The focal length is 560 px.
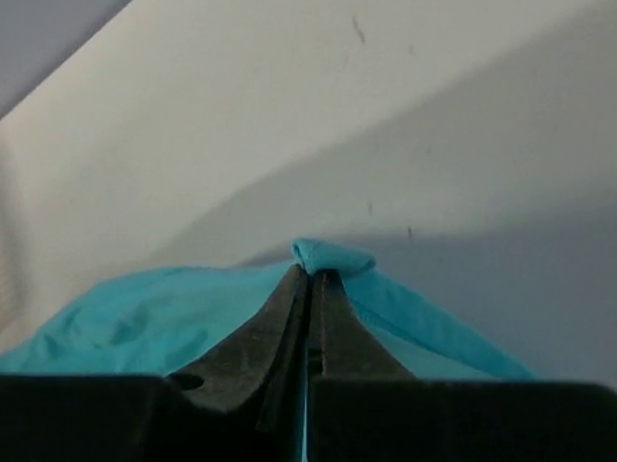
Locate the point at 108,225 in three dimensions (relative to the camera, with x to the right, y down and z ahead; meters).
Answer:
(-0.202, -0.006, 0.577)

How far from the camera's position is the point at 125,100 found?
0.56 metres

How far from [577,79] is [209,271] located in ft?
1.05

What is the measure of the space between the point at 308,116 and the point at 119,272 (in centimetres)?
25.9

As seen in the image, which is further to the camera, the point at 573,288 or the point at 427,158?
the point at 427,158

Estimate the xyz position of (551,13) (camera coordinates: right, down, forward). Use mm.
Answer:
(157, -140, 349)

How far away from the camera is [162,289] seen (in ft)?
1.65

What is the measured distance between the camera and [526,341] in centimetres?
36.3

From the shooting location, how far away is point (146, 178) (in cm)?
54.7

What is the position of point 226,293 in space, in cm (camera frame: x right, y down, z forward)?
(-6.5, 5.0, 45.9)

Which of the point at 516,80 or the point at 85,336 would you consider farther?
the point at 85,336

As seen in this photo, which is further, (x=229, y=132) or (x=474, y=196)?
(x=229, y=132)

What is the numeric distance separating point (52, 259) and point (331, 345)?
1.984 feet

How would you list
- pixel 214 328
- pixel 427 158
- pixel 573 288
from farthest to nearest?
pixel 214 328 → pixel 427 158 → pixel 573 288

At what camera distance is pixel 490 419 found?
3.3 cm

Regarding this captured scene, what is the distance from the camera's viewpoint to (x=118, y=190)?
0.57m

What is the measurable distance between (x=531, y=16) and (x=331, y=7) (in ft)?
0.51

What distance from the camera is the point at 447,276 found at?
1.282 ft

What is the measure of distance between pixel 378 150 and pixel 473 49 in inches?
3.83

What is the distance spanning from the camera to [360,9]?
0.42 m

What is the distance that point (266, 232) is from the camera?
472 millimetres

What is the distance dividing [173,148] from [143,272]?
12.1cm

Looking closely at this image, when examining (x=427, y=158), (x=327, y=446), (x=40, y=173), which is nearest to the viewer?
(x=327, y=446)
